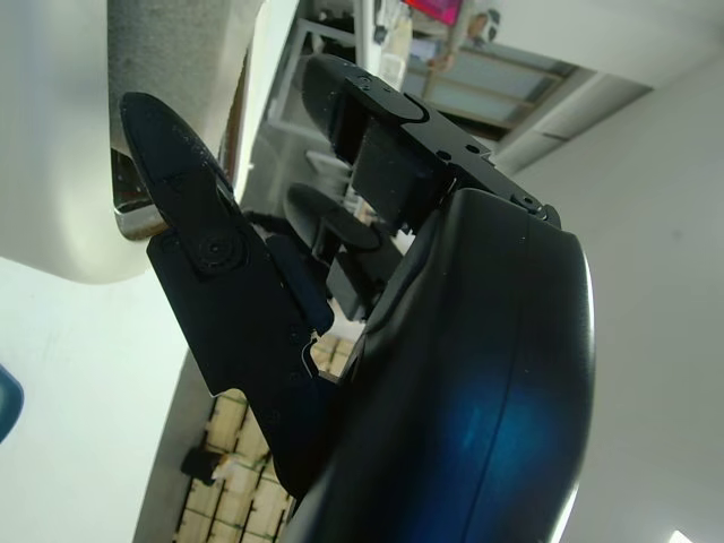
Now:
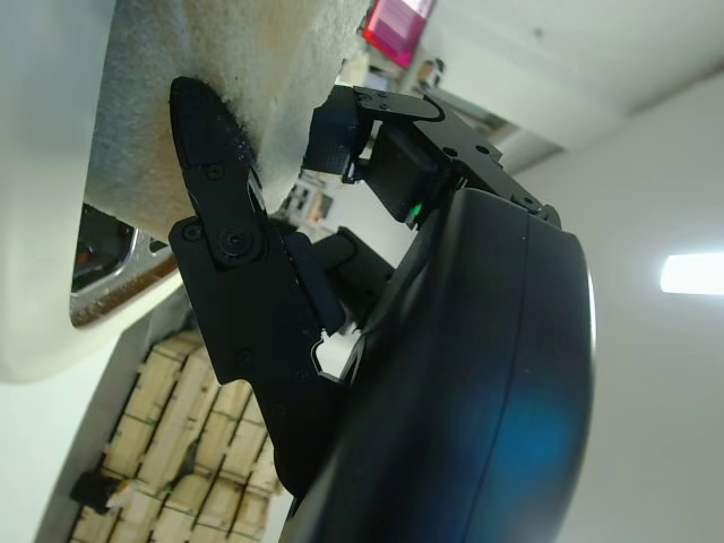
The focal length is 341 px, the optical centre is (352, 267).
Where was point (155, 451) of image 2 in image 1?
[249, 428]
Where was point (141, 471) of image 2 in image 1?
[239, 445]
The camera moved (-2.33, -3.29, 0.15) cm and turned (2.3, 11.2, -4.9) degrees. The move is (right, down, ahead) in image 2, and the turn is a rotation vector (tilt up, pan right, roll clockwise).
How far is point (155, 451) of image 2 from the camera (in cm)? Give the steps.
Match in image 1: (249, 428)
Lens distortion: small
Without the rotation = (249, 428) rotated by (-2.3, -11.2, 4.9) degrees = (151, 447)
Disparity in x = 151 − 155 = -4 px, too small to triangulate
Estimated depth ≈ 249.3 cm
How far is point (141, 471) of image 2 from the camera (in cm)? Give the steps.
Match in image 1: (239, 445)
Lens distortion: small
Without the rotation = (239, 445) rotated by (-2.3, -11.2, 4.9) degrees = (137, 467)
Disparity in x = 137 − 141 = -4 px, too small to triangulate
Estimated depth ≈ 247.2 cm
